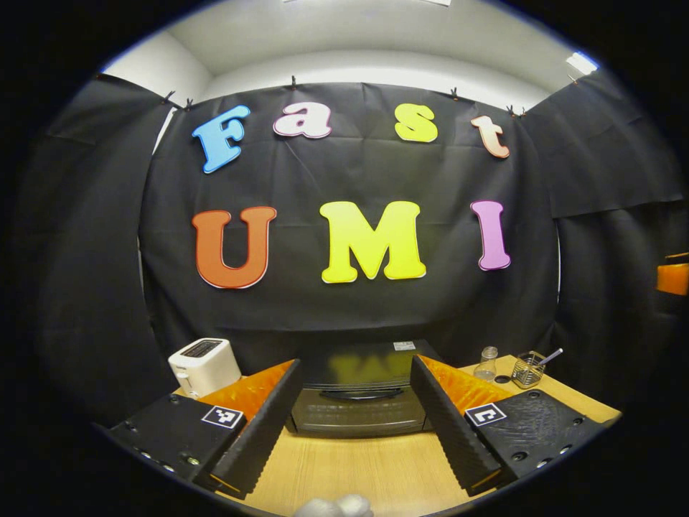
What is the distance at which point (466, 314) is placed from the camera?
0.683 metres

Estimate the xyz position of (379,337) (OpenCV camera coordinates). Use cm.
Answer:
(10.6, 27.9, 66.6)

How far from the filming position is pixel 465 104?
2.386 feet

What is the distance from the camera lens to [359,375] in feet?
1.122

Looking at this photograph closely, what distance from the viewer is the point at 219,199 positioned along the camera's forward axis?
0.673 metres

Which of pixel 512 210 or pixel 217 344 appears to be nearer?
pixel 217 344

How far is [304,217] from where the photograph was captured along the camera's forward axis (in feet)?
2.273

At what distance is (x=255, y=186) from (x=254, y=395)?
73.4 centimetres

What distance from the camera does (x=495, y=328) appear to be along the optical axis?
687 mm

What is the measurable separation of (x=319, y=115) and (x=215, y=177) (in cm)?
45.7

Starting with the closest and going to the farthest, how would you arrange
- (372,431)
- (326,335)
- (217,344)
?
(372,431) < (217,344) < (326,335)

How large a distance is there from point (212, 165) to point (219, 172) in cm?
5.5

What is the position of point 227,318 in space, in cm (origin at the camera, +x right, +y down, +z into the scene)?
(-37.7, 21.3, 64.1)

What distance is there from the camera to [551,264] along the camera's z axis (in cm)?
69.3

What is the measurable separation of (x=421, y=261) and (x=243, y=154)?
745 mm

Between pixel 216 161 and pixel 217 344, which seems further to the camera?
pixel 216 161

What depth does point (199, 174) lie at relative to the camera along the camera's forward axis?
665mm

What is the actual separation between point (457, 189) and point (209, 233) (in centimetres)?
85.6

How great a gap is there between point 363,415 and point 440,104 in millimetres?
1216

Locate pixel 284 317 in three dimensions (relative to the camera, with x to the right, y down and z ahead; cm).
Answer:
(-18.3, 20.2, 65.8)

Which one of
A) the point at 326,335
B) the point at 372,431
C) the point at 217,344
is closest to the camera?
the point at 372,431

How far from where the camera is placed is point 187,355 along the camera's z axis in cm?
42.0

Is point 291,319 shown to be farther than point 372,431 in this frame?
Yes
